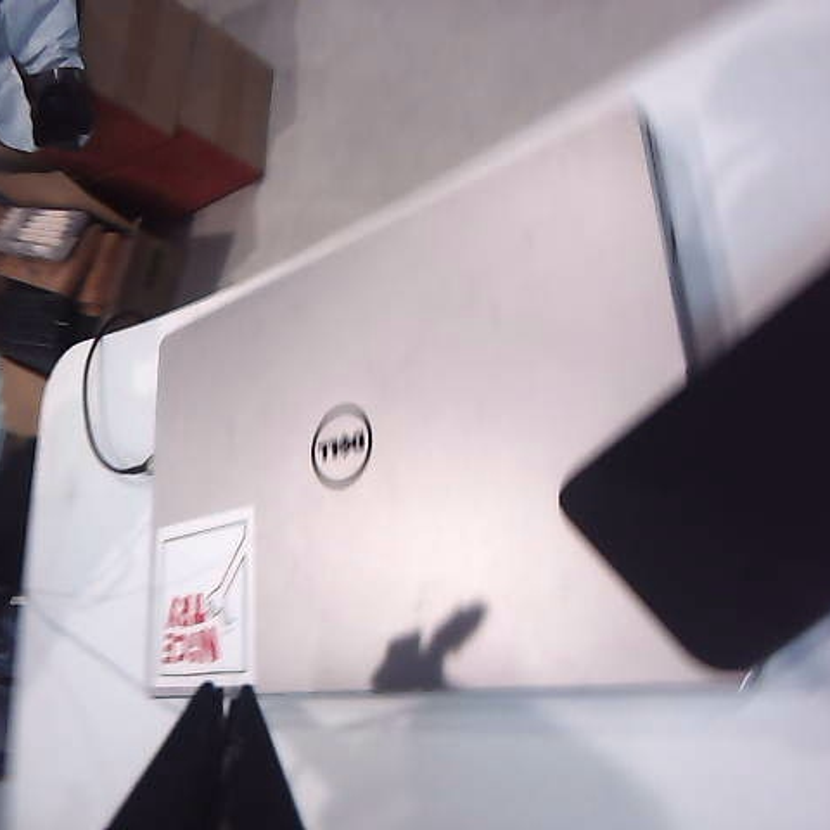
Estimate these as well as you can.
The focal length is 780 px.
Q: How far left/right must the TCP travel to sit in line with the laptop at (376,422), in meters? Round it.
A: About 0.04 m to the right.
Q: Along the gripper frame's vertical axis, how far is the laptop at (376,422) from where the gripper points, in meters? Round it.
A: The gripper should go 0.12 m down.
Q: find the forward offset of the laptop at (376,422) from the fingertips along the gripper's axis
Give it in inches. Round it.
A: 10 in.
